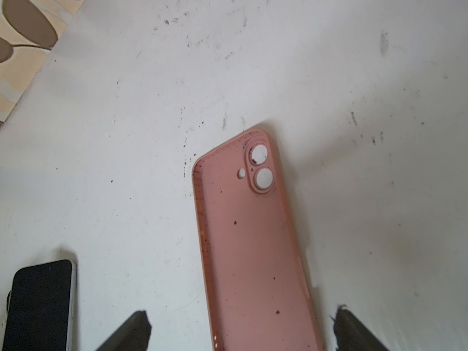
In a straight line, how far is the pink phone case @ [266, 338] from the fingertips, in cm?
about 7 centimetres

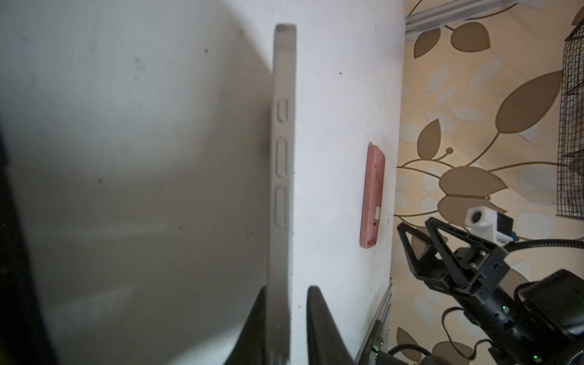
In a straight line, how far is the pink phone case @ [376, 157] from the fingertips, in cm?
about 30 centimetres

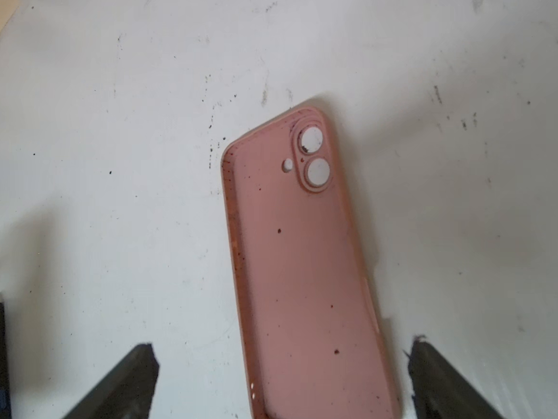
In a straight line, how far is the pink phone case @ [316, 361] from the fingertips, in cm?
about 8 centimetres

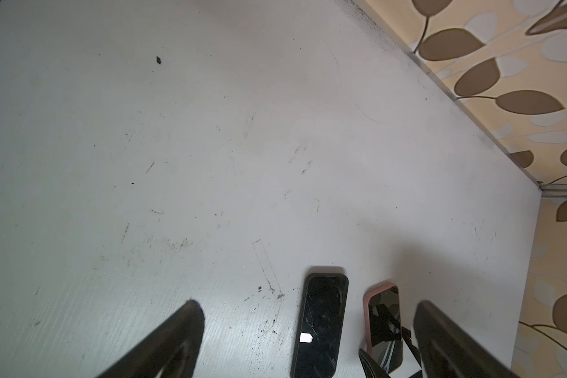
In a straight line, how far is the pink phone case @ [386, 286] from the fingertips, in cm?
about 35 centimetres

